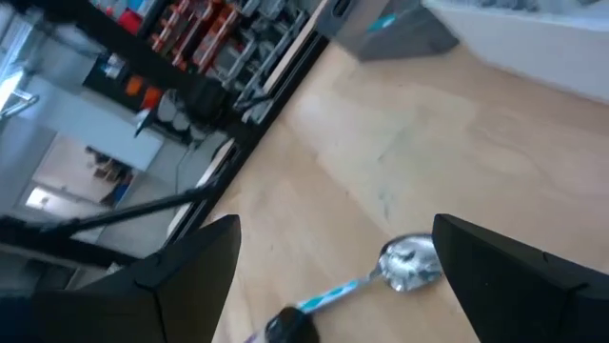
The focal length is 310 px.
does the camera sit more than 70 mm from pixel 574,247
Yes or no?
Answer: Yes.
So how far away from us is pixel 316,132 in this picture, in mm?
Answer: 452 mm.
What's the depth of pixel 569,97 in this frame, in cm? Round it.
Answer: 21 cm.
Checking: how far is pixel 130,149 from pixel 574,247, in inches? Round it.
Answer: 203 in.
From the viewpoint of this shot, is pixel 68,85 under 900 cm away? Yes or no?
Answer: Yes.
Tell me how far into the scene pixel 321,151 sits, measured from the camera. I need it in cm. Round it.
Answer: 42 cm.
